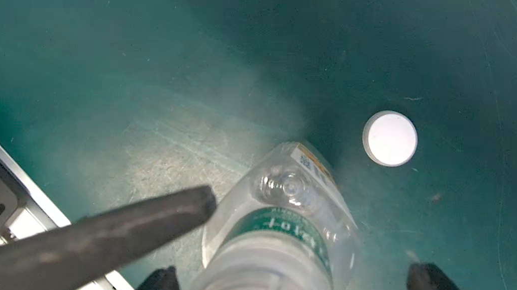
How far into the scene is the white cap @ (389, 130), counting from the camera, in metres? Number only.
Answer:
0.27
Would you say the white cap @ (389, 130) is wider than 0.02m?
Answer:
Yes
